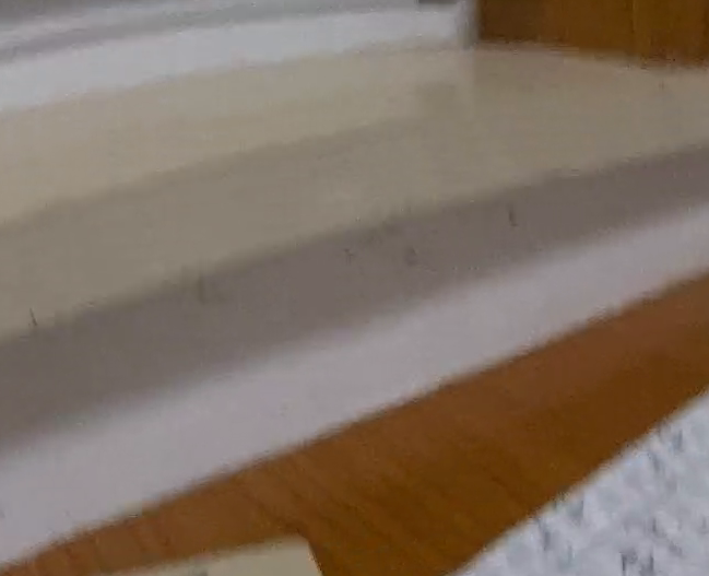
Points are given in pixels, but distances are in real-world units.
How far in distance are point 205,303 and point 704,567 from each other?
0.162 meters

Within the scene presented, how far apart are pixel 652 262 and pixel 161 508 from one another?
0.860 ft

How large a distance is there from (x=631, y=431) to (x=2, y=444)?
211mm

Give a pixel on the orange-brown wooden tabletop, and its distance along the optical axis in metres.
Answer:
(335, 471), 0.263 metres

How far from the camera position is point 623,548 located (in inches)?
8.31

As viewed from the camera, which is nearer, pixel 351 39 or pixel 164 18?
pixel 164 18

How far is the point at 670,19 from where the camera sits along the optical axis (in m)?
0.330

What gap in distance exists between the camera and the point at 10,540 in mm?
219

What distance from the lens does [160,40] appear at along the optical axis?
30.6 centimetres

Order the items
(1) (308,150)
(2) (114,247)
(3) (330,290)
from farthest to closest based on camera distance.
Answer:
1. (3) (330,290)
2. (1) (308,150)
3. (2) (114,247)

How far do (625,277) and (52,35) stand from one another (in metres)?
0.268

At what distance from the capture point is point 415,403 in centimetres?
30.0

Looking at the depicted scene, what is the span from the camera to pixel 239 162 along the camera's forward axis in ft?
0.623

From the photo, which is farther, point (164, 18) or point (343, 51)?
point (343, 51)

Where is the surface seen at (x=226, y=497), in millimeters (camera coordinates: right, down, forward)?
(-40, 65, 251)

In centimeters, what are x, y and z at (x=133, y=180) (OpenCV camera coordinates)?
(-4.8, -2.4, 17.6)

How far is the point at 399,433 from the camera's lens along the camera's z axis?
0.930ft

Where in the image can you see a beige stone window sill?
(226, 231)

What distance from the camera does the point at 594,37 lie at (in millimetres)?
355
